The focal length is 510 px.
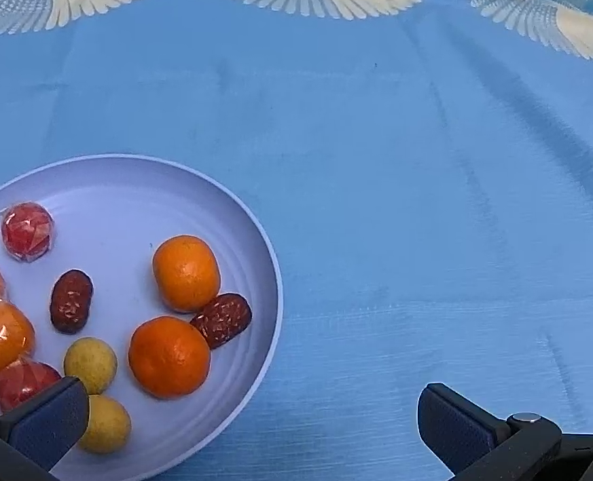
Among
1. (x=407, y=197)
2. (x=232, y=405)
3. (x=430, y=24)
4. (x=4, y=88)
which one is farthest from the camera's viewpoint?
(x=430, y=24)

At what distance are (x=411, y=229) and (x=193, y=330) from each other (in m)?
0.159

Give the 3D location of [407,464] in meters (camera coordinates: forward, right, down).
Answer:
(0.221, 0.054, 0.105)

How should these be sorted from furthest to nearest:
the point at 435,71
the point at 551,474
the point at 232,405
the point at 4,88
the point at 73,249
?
1. the point at 435,71
2. the point at 4,88
3. the point at 73,249
4. the point at 232,405
5. the point at 551,474

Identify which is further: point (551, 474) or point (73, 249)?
point (73, 249)

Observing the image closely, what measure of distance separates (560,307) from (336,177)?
170 millimetres

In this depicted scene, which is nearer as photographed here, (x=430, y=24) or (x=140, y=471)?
(x=140, y=471)

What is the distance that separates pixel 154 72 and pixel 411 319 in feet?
0.951

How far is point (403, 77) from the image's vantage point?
42.8cm

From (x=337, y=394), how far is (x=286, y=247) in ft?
0.311

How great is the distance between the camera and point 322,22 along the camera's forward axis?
0.476 meters

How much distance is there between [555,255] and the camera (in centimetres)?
31.5

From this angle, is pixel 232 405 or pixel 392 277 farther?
pixel 392 277

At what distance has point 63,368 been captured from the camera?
0.229m

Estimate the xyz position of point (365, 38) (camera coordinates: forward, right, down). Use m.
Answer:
(0.466, 0.070, -0.197)

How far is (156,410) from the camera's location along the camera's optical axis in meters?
0.221

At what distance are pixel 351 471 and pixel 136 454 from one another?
9.9 cm

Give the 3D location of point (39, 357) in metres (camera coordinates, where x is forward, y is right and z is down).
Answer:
(0.232, -0.131, 0.060)

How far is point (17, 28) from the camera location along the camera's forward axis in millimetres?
444

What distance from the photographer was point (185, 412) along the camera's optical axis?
0.726 ft

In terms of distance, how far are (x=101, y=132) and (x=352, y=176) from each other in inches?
7.29

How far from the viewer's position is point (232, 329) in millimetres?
241

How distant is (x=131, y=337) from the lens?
0.810 ft
